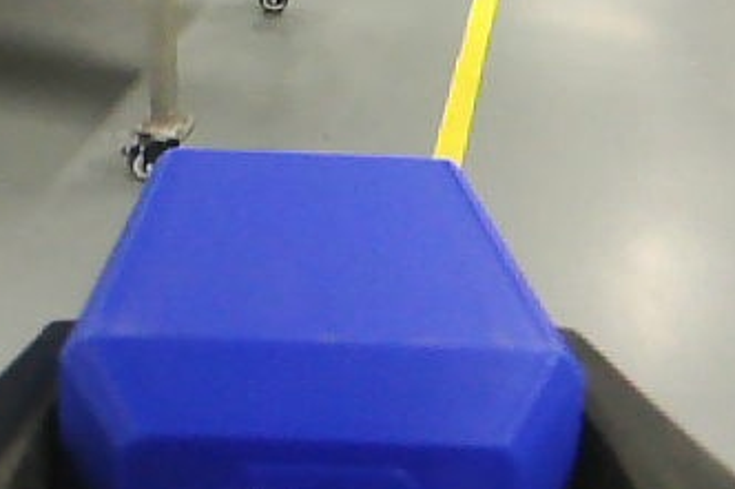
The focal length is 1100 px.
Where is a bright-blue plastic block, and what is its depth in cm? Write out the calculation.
Location: (315, 361)
Opposite edges: (63, 424), (578, 424)
Span in the image = 578 - 63 = 515 px
Physical span ≈ 4.5 cm
Distance = focal length · physical span / span in the image = 1100 · 4.5 / 515 = 9.6 cm
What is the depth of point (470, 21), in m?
2.523
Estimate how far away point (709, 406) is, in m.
1.523
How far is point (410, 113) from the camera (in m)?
2.154
